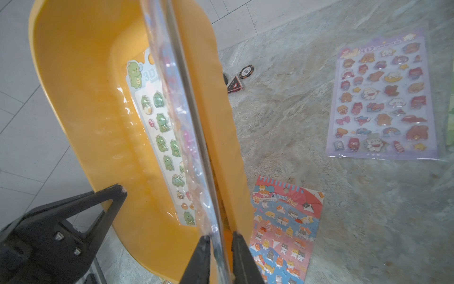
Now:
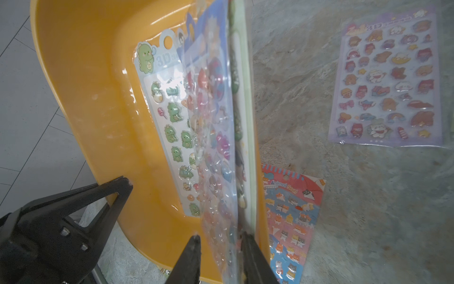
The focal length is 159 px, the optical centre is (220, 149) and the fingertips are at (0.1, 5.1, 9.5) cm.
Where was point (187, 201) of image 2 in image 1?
[181, 210]
